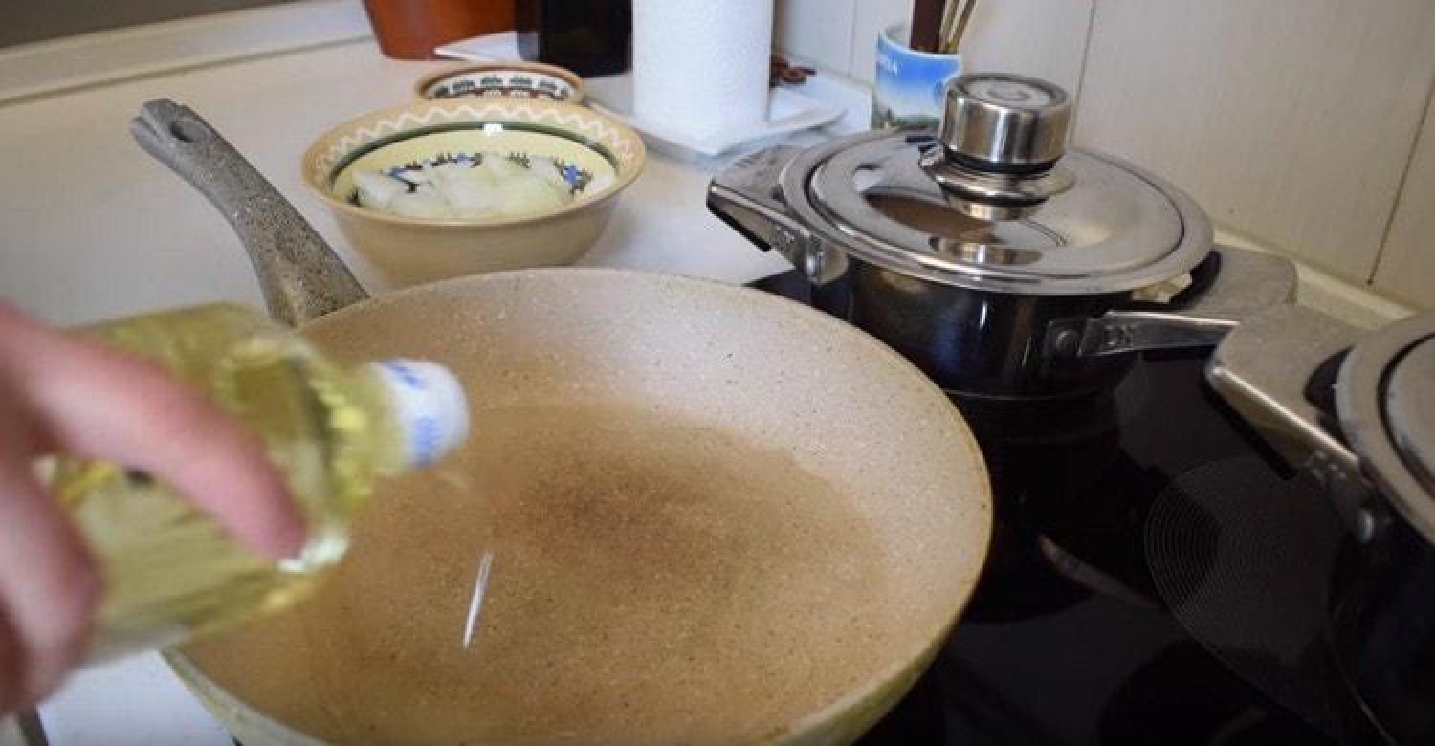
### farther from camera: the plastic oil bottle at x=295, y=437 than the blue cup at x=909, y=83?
no

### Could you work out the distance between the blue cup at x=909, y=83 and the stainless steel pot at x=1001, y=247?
Looks like 23.9 cm.

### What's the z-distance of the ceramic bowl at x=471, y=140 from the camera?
Around 101.2 cm.

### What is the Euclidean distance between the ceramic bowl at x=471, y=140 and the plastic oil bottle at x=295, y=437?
About 46.8 cm apart.

